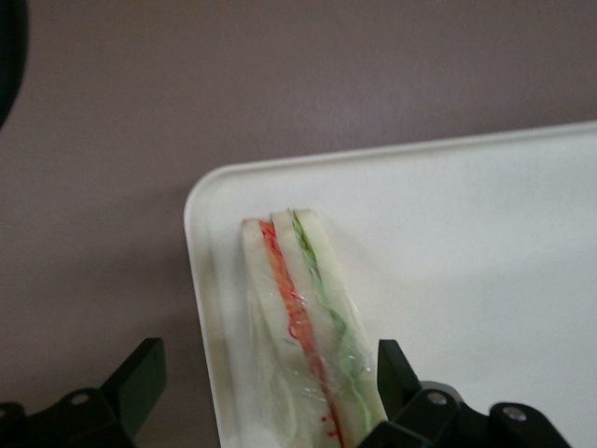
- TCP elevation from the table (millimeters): 79
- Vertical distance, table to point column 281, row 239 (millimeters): 28
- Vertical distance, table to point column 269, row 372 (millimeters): 67
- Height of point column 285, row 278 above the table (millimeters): 49
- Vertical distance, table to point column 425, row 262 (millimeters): 0
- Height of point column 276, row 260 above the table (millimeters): 39
